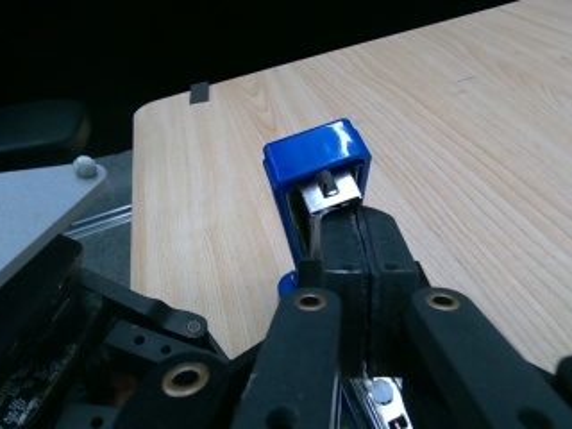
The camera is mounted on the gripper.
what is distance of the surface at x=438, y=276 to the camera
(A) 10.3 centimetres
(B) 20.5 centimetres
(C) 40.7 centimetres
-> (B)
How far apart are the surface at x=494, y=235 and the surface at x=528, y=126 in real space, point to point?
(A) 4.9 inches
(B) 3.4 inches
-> (A)
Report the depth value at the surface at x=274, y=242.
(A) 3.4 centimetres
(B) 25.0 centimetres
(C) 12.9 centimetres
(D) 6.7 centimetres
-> (B)
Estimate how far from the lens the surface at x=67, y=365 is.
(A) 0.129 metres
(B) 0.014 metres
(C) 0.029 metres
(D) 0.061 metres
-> (A)
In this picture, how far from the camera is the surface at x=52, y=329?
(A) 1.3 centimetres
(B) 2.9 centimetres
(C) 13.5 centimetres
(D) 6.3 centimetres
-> (C)
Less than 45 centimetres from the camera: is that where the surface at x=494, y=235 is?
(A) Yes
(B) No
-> (A)
